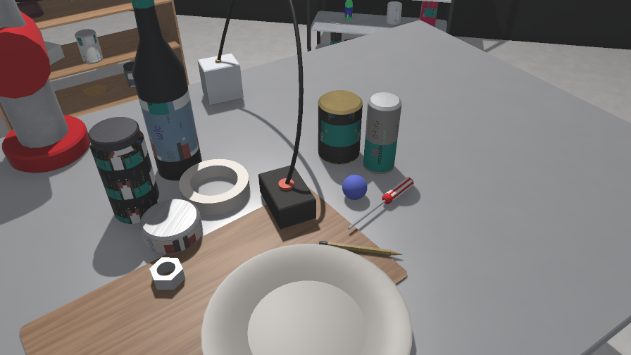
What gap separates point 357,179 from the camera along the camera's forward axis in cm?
77.2

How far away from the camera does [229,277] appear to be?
64.8 centimetres

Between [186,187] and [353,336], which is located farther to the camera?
[186,187]

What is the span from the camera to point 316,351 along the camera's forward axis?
581 millimetres

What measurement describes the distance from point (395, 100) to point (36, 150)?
60.6 centimetres

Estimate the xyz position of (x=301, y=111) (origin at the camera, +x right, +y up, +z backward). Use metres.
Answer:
(-0.021, 0.096, -0.721)

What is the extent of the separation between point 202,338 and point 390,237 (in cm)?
30.2

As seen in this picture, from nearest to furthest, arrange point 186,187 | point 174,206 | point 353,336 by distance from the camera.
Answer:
1. point 353,336
2. point 174,206
3. point 186,187

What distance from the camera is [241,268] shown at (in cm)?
66.0

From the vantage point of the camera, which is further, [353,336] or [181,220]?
[181,220]

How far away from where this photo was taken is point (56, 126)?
85.0 centimetres

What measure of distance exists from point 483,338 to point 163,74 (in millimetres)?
557

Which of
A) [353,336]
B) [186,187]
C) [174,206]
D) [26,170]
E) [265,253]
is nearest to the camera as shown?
[353,336]

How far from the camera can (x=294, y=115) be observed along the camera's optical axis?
986 mm

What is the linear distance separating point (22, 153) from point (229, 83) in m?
0.389

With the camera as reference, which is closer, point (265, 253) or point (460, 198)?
point (265, 253)

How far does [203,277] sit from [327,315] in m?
0.179

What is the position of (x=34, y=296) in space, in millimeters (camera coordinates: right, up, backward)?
(-369, -156, -652)

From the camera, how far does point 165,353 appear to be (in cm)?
58.4

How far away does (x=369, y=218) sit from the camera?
30.00 inches

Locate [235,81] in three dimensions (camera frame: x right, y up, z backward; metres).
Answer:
(-0.162, 0.194, -1.002)

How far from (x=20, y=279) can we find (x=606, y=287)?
0.787m

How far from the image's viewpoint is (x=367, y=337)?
0.594m
